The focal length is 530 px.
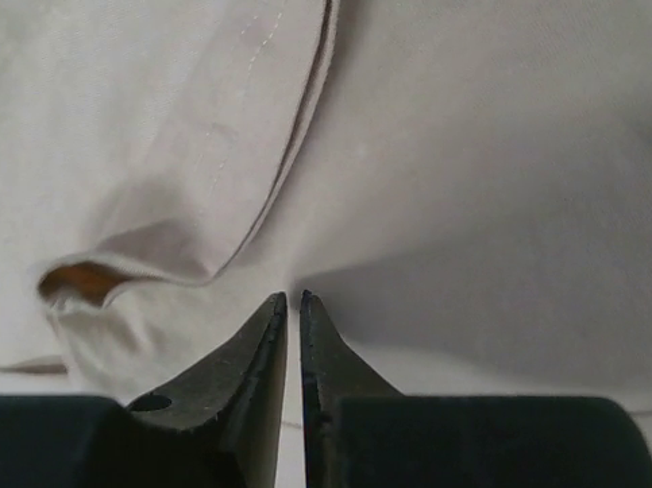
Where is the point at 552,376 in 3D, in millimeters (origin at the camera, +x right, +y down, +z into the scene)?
(63, 37, 148)

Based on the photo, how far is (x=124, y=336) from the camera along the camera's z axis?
7.27 inches

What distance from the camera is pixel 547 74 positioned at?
0.389 feet

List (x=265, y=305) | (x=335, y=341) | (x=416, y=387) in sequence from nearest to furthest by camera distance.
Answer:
(x=335, y=341) → (x=265, y=305) → (x=416, y=387)

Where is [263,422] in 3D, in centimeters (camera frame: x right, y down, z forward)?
(-1.3, 3.8, 11.3)

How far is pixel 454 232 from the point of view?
5.49 inches

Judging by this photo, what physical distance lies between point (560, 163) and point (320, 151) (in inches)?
2.34

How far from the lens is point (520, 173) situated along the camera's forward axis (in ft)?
0.420

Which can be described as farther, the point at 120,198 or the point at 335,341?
the point at 120,198

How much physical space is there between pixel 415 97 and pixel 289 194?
0.044 m

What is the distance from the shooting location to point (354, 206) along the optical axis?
0.145 meters

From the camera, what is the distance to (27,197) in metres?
0.181

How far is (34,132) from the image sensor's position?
169mm

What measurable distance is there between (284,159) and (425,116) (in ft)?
0.129

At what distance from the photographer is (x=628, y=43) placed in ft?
0.366

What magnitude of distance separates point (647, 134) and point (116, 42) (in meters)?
0.137

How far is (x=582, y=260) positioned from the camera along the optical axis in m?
0.132

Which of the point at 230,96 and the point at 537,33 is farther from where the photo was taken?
the point at 230,96

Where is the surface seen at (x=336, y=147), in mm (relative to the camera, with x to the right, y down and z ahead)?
(3, -26, 141)

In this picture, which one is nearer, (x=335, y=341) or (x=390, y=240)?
(x=335, y=341)

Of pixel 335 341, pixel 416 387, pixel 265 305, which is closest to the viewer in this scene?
pixel 335 341

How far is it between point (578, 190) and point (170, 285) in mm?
124

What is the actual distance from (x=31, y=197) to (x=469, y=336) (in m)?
0.151
